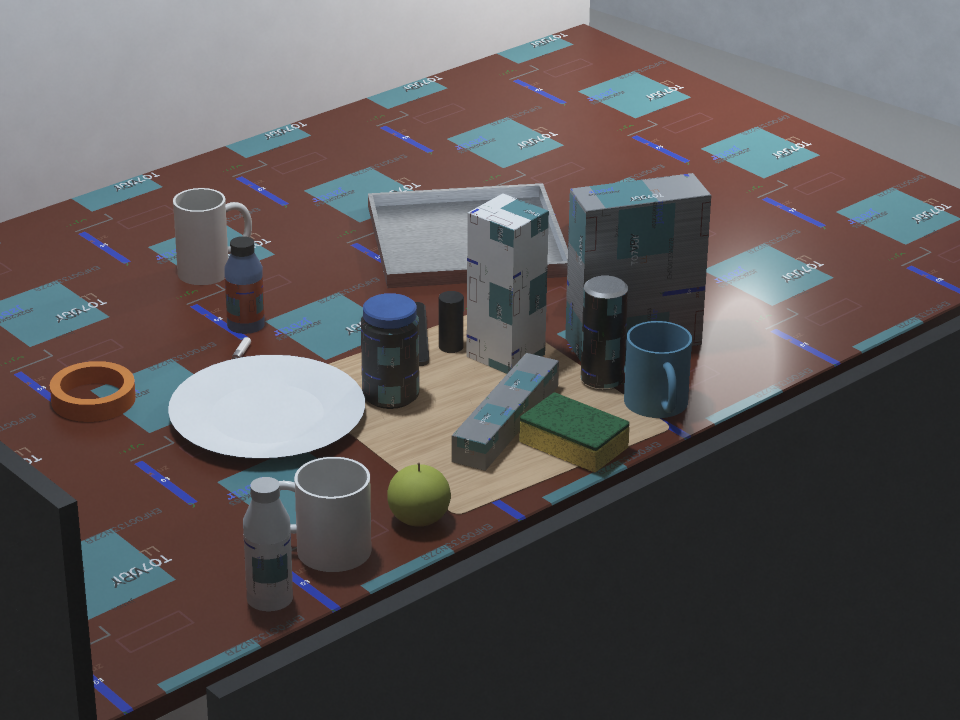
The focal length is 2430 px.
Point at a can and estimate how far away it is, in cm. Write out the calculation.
Pixel: (604, 332)
Edges: (602, 389), (606, 276)
Size in pixels = sqrt((606 - 602)^2 + (389 - 276)^2) = 113 px
Physical size ≈ 14.0 cm
Depth = focal length * physical size / size in pixels = 2430 * 14.0 / 113 = 301.1 cm
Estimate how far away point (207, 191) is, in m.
3.169
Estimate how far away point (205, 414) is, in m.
2.879
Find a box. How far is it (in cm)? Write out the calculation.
Pixel: (641, 250)
Edges: (568, 264), (706, 269)
Size in pixels = sqrt((706 - 568)^2 + (269 - 264)^2) = 138 px
Physical size ≈ 17.0 cm
Depth = focal length * physical size / size in pixels = 2430 * 17.0 / 138 = 299.3 cm
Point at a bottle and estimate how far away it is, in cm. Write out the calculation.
Pixel: (244, 288)
Edges: (241, 236), (246, 333)
Size in pixels = sqrt((246 - 241)^2 + (333 - 236)^2) = 97 px
Physical size ≈ 12.5 cm
Depth = focal length * physical size / size in pixels = 2430 * 12.5 / 97 = 313.1 cm
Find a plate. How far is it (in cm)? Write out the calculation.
Pixel: (266, 406)
Edges: (169, 406), (364, 406)
Size in pixels = 364 - 169 = 195 px
Physical size ≈ 23.1 cm
Depth = focal length * physical size / size in pixels = 2430 * 23.1 / 195 = 287.9 cm
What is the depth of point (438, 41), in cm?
373.0
